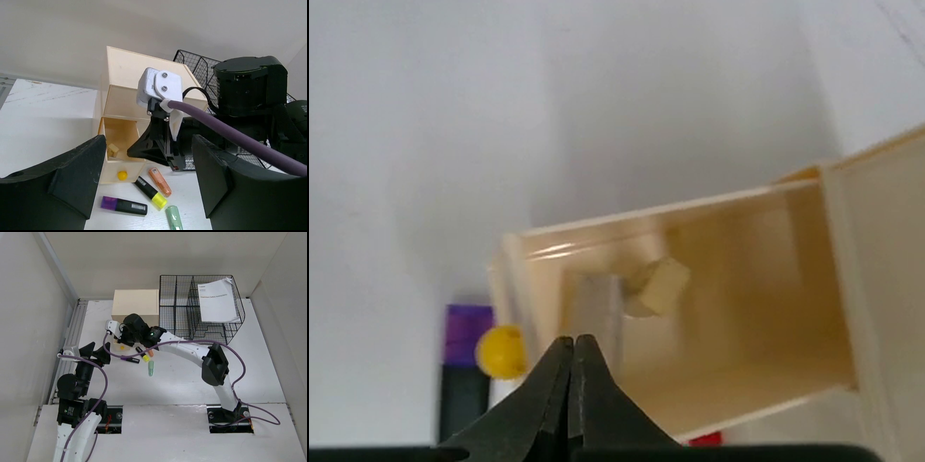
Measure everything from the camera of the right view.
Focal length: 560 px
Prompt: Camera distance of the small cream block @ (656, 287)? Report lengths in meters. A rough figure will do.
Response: 0.21 meters

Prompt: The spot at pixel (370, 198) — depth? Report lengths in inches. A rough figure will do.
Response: 12 inches

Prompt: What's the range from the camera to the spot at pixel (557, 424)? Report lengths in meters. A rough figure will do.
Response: 0.09 meters

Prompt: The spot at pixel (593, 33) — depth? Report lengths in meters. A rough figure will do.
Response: 0.35 meters

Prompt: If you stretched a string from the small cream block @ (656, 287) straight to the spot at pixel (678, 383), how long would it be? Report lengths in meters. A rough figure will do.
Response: 0.05 meters

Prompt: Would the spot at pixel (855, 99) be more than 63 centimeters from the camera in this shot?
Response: no

